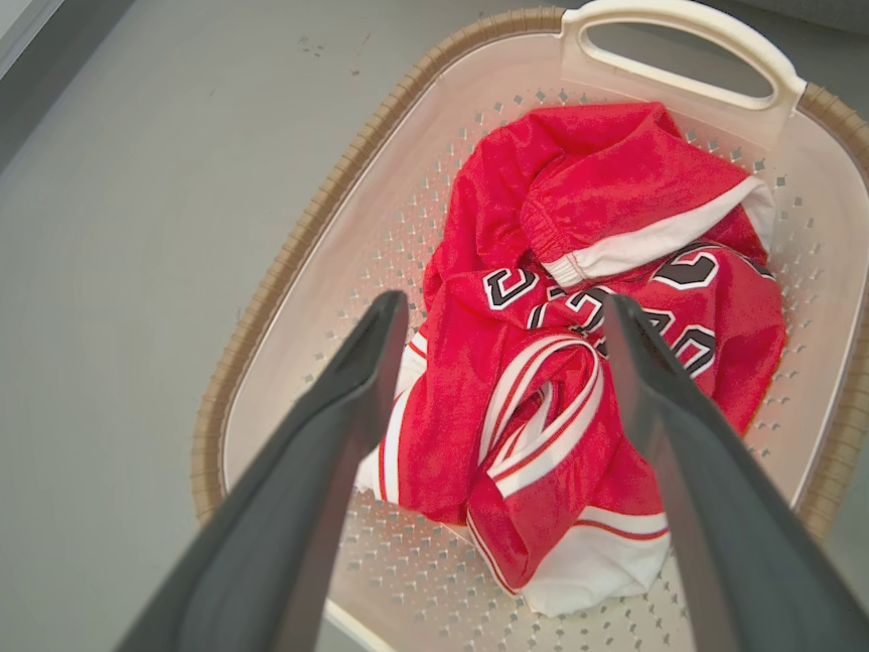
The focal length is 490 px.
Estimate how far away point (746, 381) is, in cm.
23.7
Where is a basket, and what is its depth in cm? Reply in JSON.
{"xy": [416, 603], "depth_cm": 22.1}
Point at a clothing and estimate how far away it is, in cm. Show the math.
Location: (599, 210)
Edges: (467, 524), (694, 148)
Span in pixels = √((694 − 467)² + (524 − 148)²) = 439 px
Physical span ≈ 22.7 cm
Distance from the camera = focal length × physical span ÷ span in pixels = 490 × 22.7 ÷ 439 = 25.3 cm
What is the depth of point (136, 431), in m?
0.376
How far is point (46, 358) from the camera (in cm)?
40.9
